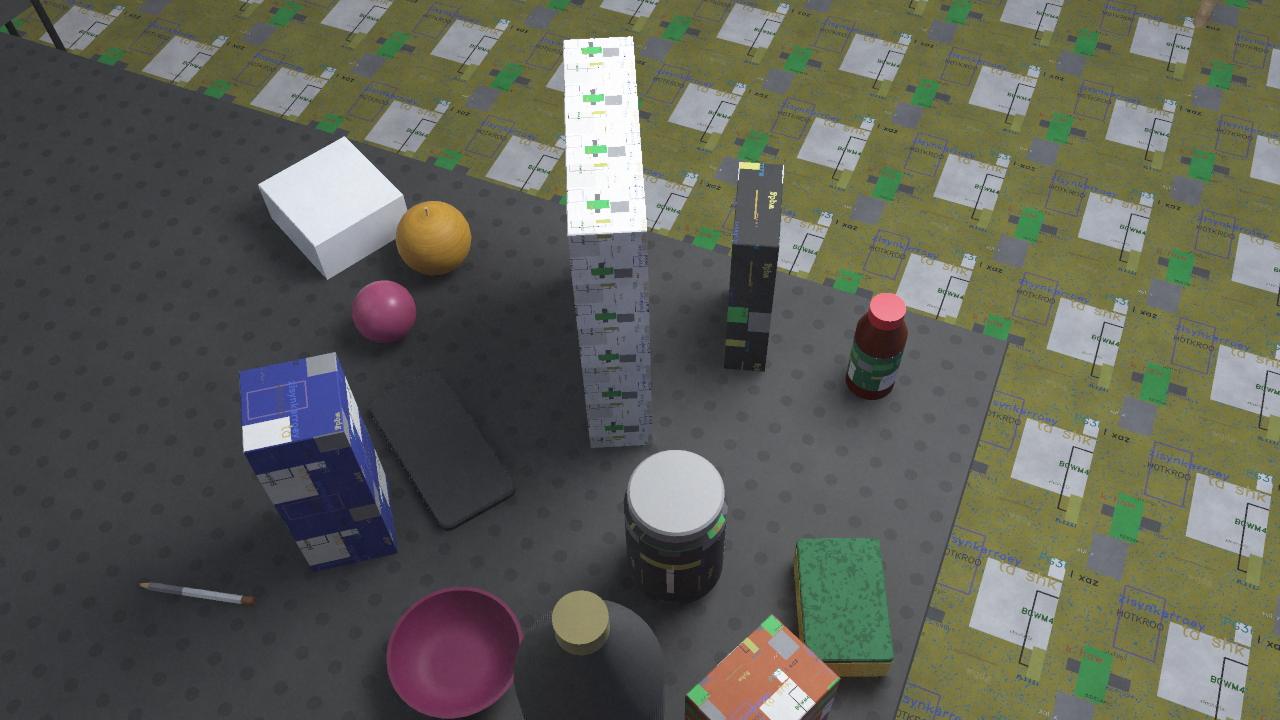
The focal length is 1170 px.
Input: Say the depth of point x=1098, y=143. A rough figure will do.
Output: 2230mm
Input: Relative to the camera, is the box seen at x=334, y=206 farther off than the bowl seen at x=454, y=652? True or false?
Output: True
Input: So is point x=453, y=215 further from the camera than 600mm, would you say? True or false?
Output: True
